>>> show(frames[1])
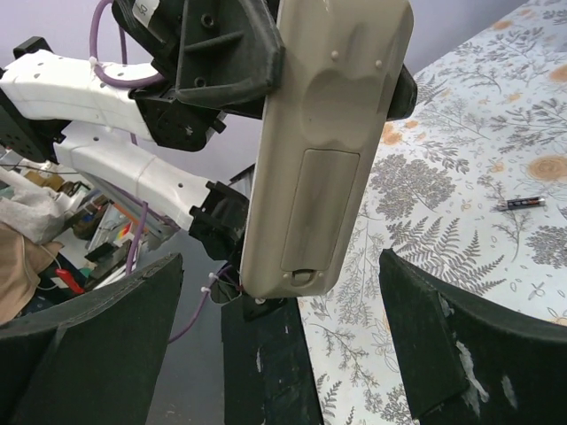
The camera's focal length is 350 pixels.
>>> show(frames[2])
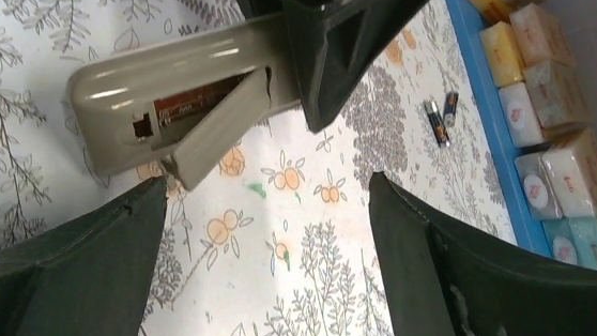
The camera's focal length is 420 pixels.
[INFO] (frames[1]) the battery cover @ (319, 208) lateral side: Right.
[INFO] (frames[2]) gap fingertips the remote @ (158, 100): 5 centimetres.
